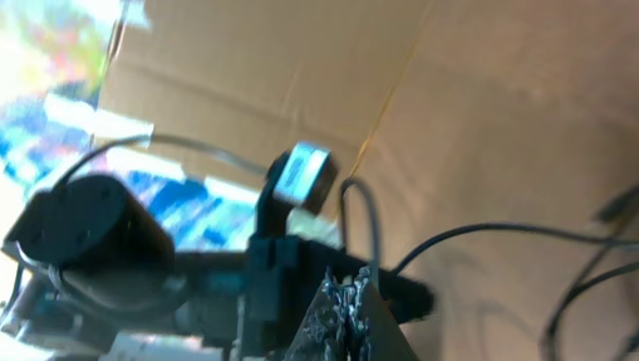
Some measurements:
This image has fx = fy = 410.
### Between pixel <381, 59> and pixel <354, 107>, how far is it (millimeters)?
122 millimetres

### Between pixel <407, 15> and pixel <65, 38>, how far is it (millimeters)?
719 millimetres

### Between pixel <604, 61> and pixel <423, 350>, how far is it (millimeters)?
373 millimetres

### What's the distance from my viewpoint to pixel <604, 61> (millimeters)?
362 millimetres

